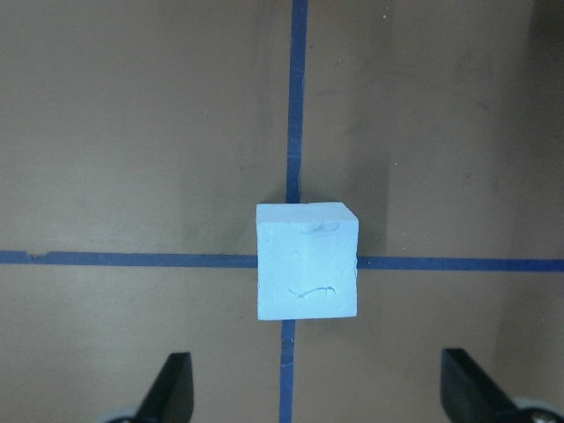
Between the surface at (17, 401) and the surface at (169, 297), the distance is 15.1 centimetres.
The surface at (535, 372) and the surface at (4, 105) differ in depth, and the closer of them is the surface at (4, 105).
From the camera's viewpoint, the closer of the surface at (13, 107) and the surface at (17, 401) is the surface at (13, 107).
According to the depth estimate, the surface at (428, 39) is 27.0 centimetres from the camera.
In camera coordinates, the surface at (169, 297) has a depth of 30.3 centimetres.
